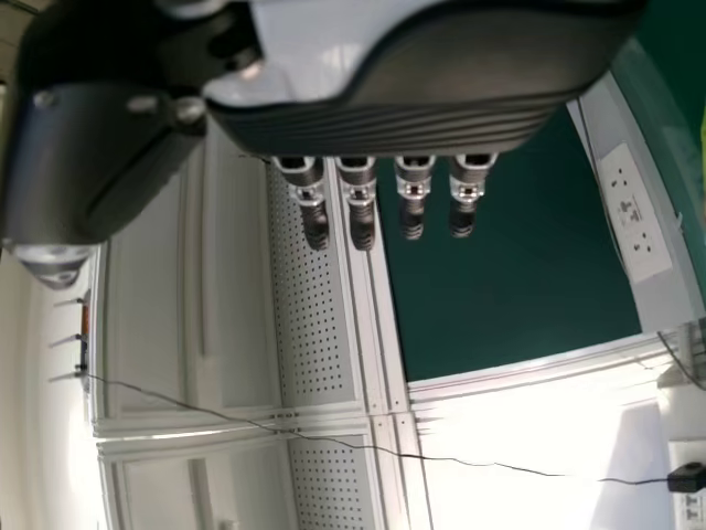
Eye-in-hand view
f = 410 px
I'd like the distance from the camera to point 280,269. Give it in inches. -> Point 280,269 sits about 42.3 inches away.
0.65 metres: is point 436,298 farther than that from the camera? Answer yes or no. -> Yes.
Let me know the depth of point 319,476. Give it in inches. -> Its depth is about 34.5 inches.
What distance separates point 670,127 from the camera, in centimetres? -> 54.8 centimetres or so.
